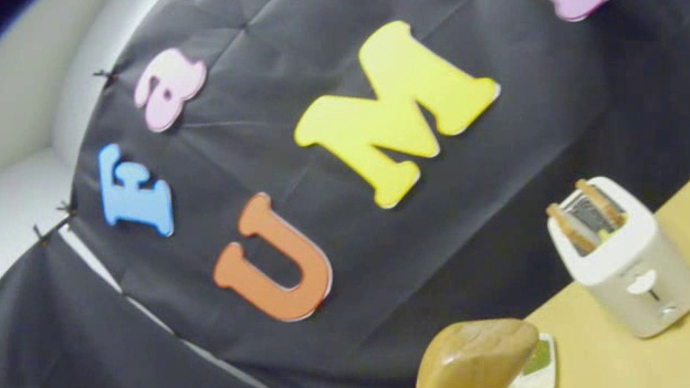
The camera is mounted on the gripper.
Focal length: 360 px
* **the wooden spoon located at (467, 384) depth from viewpoint:** 7.8cm
* **distance camera to point (405, 160):** 70.8cm
* **point (442, 200) depth value:** 69.0cm
* **point (239, 186) z distance from camera:** 83.6cm
* **camera-to-point (607, 155) distance:** 53.9cm
* **point (514, 370) depth estimate:** 7.6cm
* **closer: point (633, 76) or point (494, 366):** Point (494, 366)
* **distance point (633, 76) to point (405, 160):** 51.0cm
